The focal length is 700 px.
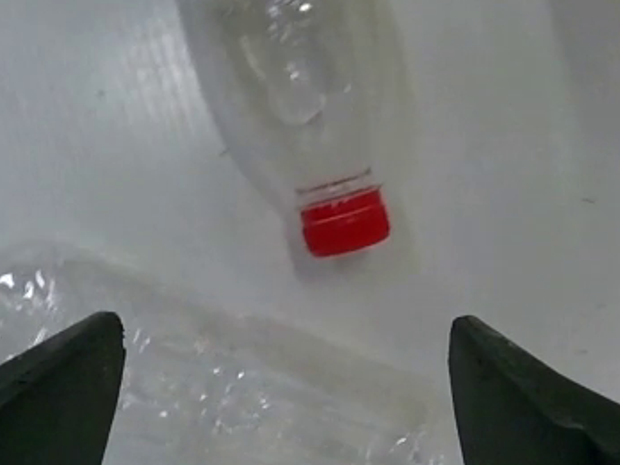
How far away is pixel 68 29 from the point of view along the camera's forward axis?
0.26 meters

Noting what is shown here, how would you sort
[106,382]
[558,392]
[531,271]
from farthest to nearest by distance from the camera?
[531,271] → [106,382] → [558,392]

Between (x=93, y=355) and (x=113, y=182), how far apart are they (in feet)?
0.48

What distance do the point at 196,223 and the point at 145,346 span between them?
0.169ft

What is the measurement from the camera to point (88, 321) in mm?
136

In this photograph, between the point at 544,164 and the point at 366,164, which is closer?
the point at 366,164

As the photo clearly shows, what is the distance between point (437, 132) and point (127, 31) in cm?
13.1

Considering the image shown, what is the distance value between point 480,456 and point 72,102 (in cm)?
20.5

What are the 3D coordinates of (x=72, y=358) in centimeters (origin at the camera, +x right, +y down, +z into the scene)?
(-4.2, 2.2, 12.1)

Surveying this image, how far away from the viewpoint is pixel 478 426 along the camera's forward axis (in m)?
0.13

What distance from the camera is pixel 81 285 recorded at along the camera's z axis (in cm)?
26.5

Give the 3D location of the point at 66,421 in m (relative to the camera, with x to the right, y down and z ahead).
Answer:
(-0.041, 0.032, 0.118)

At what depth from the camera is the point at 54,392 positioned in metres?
0.11

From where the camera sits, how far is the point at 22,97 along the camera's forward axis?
0.26 m

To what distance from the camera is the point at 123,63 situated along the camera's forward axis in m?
0.27

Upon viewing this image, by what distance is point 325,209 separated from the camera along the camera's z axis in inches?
9.57

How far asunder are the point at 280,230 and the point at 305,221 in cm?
3.4

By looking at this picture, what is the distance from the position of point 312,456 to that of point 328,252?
0.09 m

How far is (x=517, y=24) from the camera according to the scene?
0.30 m

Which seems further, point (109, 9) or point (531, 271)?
point (531, 271)

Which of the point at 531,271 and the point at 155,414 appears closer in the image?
the point at 155,414

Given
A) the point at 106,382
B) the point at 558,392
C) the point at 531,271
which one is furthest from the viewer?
the point at 531,271

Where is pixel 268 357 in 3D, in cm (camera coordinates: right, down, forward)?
(-1.7, 5.0, 28.1)
